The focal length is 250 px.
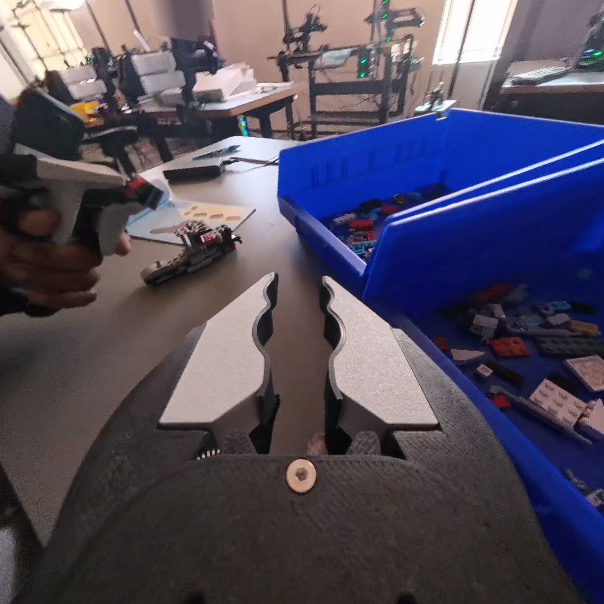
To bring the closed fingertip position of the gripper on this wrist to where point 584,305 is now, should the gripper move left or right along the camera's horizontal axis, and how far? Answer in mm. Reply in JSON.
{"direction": "right", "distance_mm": 249}

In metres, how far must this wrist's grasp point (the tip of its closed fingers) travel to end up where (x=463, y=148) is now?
0.391

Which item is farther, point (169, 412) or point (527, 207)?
point (527, 207)

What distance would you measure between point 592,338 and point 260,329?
0.867ft

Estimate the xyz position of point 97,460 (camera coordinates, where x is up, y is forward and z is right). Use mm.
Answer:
(-35, 56, -45)

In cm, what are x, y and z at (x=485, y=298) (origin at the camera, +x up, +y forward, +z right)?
(0.4, 23.7, 17.1)

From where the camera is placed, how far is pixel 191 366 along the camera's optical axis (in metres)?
0.078

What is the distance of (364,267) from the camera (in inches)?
8.61

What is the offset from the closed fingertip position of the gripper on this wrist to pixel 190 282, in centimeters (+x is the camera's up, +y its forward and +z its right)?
(1.0, 15.8, -13.6)

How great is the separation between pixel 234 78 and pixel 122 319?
1700 mm

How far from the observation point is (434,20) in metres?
2.613

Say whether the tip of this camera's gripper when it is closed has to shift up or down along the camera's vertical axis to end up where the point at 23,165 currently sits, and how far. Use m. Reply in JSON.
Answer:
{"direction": "up", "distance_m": 0.082}

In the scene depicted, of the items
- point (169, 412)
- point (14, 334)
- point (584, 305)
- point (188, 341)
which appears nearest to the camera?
point (169, 412)

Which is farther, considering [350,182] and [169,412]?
[350,182]

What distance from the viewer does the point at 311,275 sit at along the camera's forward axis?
0.980 ft

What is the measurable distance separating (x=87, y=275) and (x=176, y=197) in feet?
1.086

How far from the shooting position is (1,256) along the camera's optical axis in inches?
8.09

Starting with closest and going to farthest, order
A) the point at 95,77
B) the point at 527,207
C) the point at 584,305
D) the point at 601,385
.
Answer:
the point at 601,385, the point at 527,207, the point at 584,305, the point at 95,77

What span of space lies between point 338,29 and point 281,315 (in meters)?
4.071

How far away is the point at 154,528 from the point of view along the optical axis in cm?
4.3

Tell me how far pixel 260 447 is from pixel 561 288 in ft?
1.014

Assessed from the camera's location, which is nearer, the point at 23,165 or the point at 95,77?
the point at 23,165

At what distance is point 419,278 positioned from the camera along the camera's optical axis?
0.201m

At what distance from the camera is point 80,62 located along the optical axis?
4330mm

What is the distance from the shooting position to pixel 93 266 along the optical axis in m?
0.237

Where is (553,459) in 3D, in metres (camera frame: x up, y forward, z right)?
(-0.094, 0.152, 0.151)

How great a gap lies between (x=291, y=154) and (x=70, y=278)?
271mm
